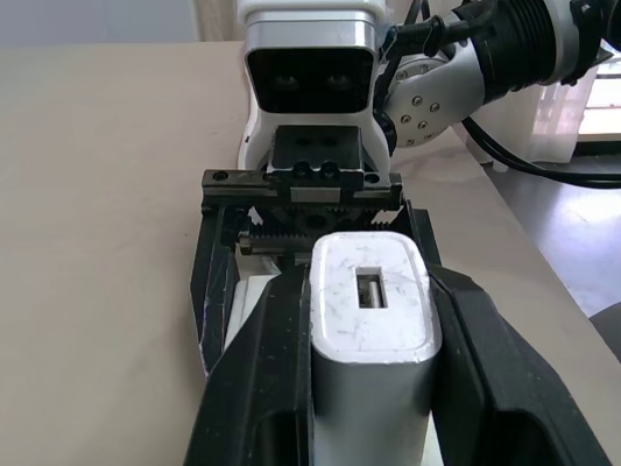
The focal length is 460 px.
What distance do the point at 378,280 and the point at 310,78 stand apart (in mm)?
88

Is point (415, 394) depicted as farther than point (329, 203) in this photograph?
No

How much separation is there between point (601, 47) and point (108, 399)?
308 mm

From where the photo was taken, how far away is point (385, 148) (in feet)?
0.612

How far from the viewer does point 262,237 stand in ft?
0.565

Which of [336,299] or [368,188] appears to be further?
[368,188]

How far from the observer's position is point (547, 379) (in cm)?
6.3

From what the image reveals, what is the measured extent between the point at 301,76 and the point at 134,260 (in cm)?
13.2

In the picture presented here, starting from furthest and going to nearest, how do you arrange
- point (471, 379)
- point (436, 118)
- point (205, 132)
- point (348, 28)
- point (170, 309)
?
point (205, 132) → point (436, 118) → point (170, 309) → point (348, 28) → point (471, 379)

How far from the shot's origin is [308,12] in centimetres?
14.3

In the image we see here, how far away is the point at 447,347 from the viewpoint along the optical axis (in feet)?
0.241

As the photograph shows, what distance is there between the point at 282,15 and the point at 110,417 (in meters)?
0.146

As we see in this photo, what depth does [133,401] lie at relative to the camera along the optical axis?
0.162m

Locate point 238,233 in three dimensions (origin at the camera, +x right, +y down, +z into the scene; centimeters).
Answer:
(-2.7, 0.0, 17.3)

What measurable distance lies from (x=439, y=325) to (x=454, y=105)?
21.9 cm

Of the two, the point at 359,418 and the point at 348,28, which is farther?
the point at 348,28

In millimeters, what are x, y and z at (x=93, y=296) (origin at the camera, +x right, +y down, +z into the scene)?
(-98, 29, 209)

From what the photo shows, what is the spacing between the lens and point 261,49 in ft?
0.470

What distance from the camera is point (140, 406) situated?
161mm

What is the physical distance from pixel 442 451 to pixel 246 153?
0.147m

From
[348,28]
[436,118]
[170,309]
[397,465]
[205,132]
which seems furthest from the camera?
[205,132]

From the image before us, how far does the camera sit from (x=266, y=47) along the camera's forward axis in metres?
0.143

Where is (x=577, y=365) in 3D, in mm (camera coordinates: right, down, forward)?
(101, 50, 170)
